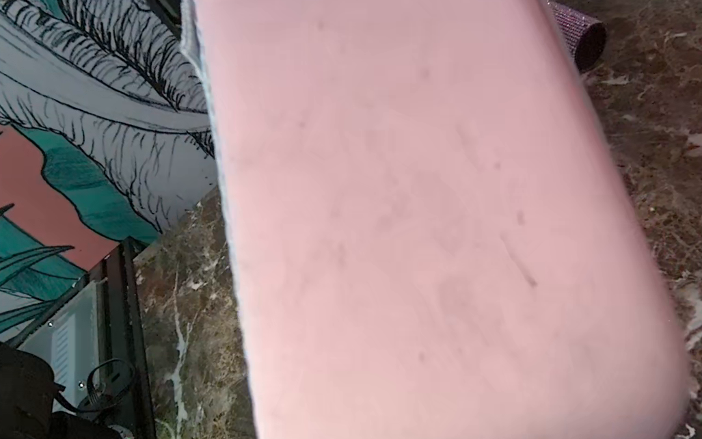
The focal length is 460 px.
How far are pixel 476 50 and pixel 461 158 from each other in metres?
0.023

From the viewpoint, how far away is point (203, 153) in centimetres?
63.4

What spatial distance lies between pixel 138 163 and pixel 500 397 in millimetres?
623

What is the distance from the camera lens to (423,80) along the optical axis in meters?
0.090

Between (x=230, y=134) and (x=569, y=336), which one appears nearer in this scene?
(x=569, y=336)

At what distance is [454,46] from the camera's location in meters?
0.092

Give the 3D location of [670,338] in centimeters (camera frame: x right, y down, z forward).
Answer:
(4.7, 1.6, 6.2)

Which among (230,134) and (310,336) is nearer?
(310,336)

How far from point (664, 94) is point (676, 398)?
0.351 meters

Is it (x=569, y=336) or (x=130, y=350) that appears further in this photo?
(x=130, y=350)

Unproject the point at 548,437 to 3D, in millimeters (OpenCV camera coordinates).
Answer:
(27, 28, 58)

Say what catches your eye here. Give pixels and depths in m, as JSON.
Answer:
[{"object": "glittery purple microphone", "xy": [579, 34], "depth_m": 0.366}, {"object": "closed pink sleeve", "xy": [415, 216], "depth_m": 0.077}]

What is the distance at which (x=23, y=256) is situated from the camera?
2.004 feet

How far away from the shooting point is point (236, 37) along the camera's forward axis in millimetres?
107

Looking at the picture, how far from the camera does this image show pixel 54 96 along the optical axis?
545 mm

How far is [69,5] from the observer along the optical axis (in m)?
0.513

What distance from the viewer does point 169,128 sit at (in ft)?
1.982

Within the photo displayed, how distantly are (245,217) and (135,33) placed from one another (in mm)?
537
